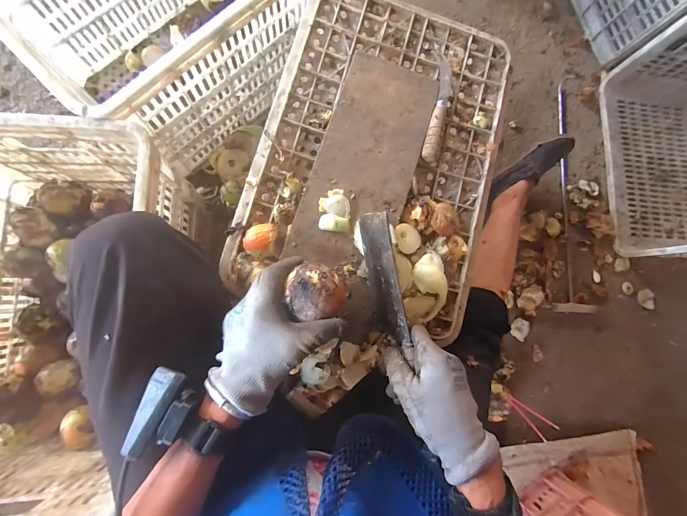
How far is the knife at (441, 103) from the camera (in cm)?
45.8
